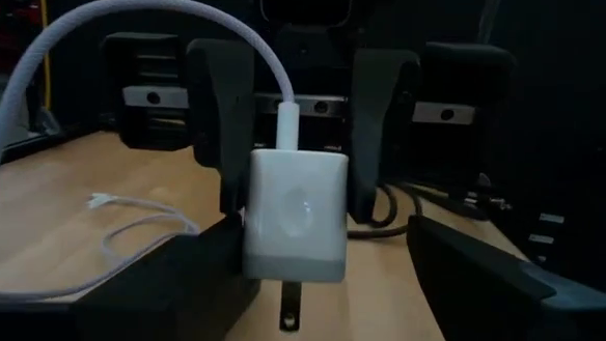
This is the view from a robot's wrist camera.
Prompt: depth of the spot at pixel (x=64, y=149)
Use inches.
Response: Depth: 21.1 inches.

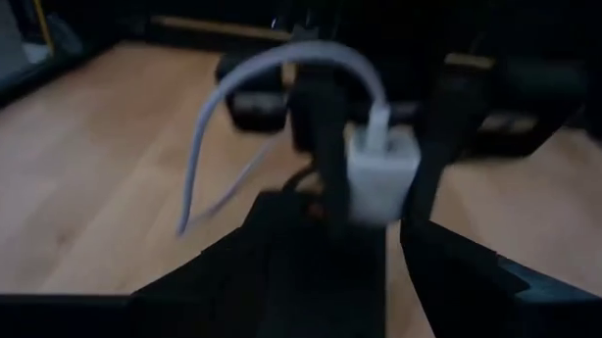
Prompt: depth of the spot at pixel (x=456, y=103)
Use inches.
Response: Depth: 5.9 inches.

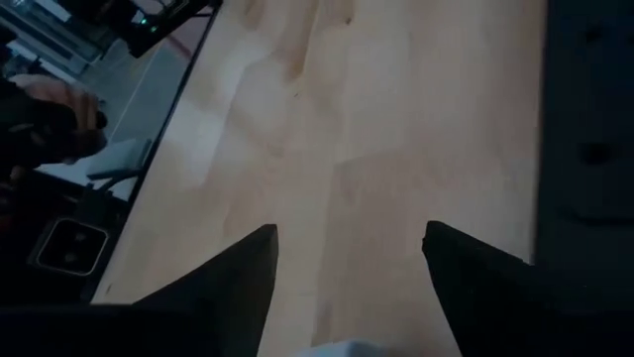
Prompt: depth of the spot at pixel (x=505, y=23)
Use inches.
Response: Depth: 6.7 inches.

